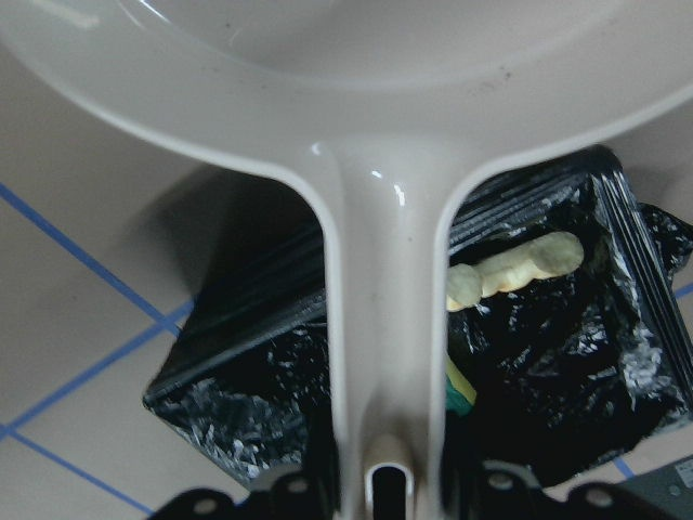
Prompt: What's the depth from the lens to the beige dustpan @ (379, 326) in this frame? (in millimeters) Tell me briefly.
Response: It's 150mm away.

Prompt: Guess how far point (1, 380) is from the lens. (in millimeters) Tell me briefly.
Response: Approximately 460mm.

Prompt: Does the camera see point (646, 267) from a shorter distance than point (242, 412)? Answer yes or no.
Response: Yes.

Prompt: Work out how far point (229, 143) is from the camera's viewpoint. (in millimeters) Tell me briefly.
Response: 139mm or so.

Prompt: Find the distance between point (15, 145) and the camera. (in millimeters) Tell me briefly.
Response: Roughly 339mm.

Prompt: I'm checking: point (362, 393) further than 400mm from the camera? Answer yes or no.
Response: No.

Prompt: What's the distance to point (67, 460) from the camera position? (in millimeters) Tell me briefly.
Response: The depth is 525mm.

